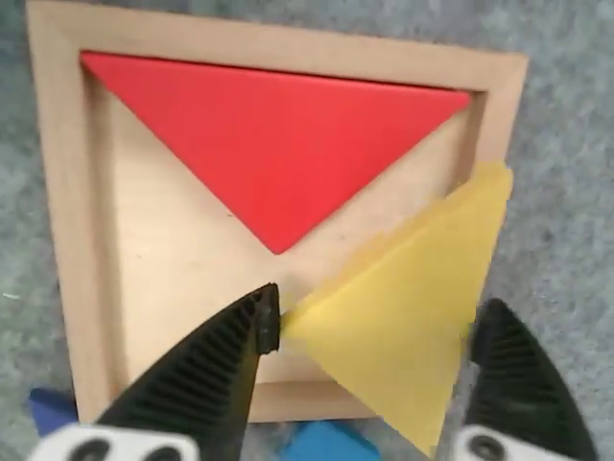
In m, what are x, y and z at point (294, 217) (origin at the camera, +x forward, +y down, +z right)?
(0.124, -0.002, -0.002)

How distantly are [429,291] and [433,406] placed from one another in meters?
0.039

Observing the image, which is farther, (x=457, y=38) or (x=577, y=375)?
(x=577, y=375)

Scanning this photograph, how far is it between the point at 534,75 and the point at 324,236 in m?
0.078

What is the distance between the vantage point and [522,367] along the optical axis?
0.094m

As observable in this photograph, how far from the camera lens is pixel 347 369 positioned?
12.4 centimetres

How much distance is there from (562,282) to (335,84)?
4.59 inches

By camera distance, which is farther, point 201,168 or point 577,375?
point 577,375

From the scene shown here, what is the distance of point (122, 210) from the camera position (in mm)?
125

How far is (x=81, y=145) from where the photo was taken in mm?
112

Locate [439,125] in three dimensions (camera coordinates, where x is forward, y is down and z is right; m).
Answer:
(0.122, -0.028, 0.038)

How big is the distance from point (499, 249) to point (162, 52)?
0.123 meters

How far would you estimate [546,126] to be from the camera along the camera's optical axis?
0.137 meters

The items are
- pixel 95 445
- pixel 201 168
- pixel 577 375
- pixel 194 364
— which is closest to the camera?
pixel 95 445

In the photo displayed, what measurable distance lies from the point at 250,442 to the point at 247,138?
0.117 metres

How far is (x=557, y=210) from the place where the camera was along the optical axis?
0.150 metres

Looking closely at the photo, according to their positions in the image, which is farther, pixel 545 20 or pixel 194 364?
pixel 545 20

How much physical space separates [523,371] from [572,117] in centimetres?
8.7

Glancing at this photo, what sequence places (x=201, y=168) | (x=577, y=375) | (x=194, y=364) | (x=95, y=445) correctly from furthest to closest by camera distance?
(x=577, y=375), (x=201, y=168), (x=194, y=364), (x=95, y=445)

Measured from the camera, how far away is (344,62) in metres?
0.112

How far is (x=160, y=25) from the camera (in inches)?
4.02

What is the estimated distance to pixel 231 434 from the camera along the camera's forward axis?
8.8 cm

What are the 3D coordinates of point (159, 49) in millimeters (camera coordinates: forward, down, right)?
(104, -42, -34)
